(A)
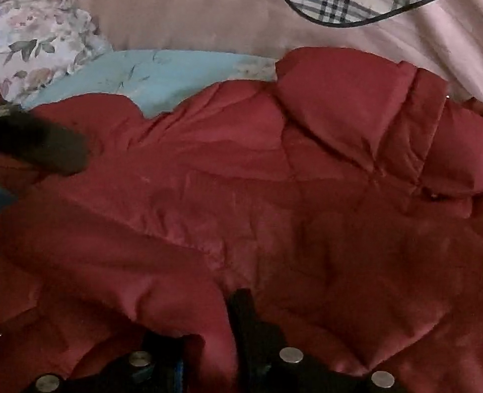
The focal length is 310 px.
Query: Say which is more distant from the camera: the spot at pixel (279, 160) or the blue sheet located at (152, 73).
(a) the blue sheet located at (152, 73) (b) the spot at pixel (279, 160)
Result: (a) the blue sheet located at (152, 73)
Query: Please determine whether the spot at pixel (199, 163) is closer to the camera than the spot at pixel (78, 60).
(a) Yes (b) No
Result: (a) Yes
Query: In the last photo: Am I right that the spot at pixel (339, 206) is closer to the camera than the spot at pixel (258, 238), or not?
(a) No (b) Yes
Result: (a) No
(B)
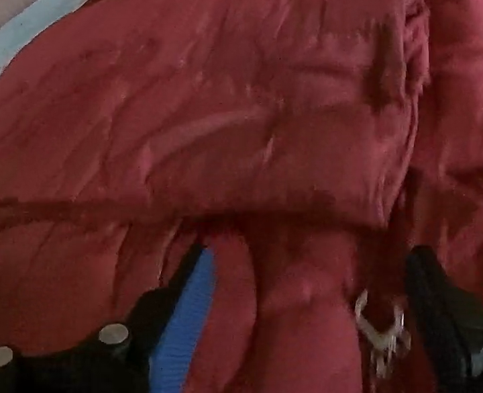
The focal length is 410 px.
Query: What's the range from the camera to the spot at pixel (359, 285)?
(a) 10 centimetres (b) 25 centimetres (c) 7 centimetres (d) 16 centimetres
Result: (d) 16 centimetres
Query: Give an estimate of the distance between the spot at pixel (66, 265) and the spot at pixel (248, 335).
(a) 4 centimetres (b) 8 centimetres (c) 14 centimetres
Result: (c) 14 centimetres
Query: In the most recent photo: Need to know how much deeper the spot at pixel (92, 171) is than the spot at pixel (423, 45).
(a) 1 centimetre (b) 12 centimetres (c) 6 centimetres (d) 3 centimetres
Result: (c) 6 centimetres
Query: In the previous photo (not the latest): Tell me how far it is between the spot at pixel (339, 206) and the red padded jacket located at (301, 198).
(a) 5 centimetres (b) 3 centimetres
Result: (b) 3 centimetres
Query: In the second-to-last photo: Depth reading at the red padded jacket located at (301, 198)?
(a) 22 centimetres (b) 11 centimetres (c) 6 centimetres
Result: (a) 22 centimetres
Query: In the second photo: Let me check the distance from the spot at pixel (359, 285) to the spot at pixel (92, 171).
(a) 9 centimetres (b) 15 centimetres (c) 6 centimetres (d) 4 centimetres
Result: (b) 15 centimetres
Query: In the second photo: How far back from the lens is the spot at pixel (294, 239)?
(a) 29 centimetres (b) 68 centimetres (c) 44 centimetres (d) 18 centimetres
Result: (d) 18 centimetres
